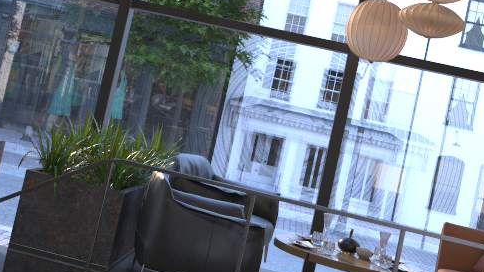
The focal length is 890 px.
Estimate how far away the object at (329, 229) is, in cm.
654.6
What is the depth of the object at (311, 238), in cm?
664.6
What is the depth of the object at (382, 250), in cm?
609.3
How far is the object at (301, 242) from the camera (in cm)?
617.4
